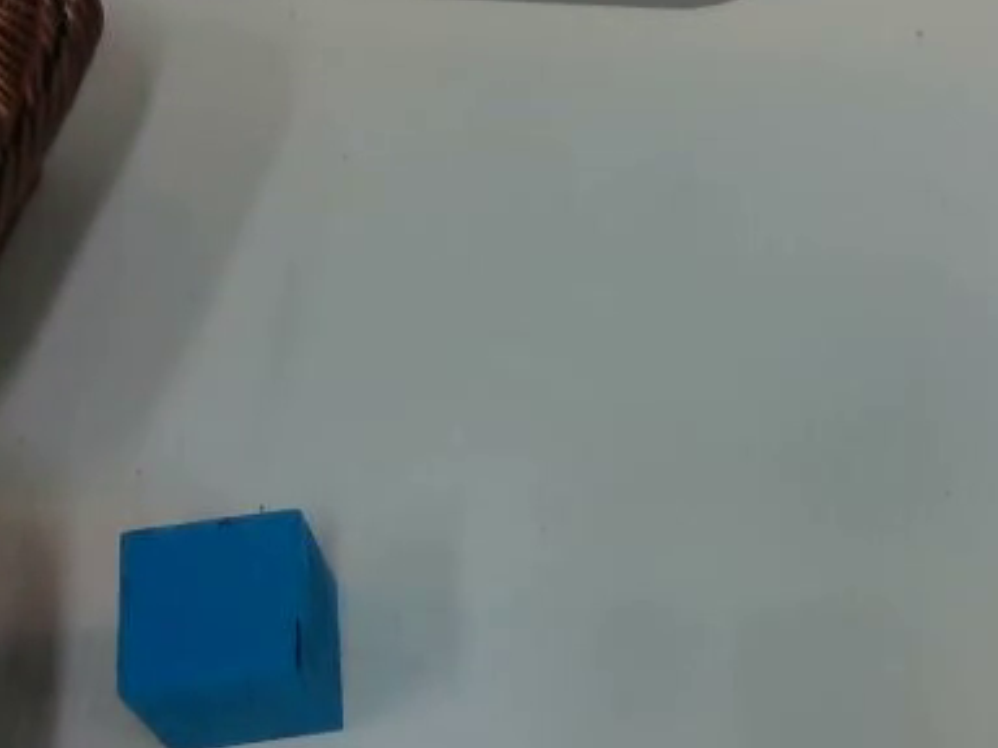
how wide the blue cube is (mm)? Return JSON.
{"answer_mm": 64}
Report the depth value at the blue cube. I need it in mm. Return JSON.
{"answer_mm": 426}
